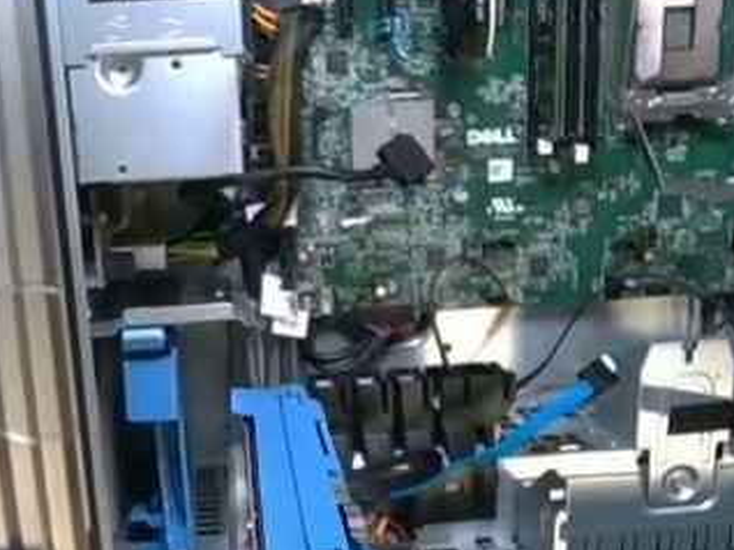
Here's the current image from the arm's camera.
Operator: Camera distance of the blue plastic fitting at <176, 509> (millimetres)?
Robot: 404
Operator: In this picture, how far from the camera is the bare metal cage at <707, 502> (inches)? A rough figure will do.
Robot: 19
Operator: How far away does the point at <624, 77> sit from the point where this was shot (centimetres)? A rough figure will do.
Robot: 53
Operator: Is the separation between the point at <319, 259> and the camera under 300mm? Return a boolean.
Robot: False
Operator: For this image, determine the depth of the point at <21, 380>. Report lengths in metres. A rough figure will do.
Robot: 0.51
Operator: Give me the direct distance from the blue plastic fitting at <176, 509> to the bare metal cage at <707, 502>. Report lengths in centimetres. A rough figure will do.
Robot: 27
